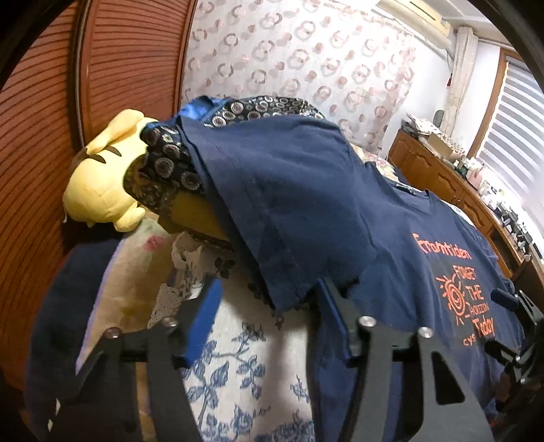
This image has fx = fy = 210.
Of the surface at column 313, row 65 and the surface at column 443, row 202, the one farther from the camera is the surface at column 313, row 65.
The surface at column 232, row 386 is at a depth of 0.3 feet.
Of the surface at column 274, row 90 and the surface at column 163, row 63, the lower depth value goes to the surface at column 163, row 63.
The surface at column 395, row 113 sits 5.7 feet from the camera.
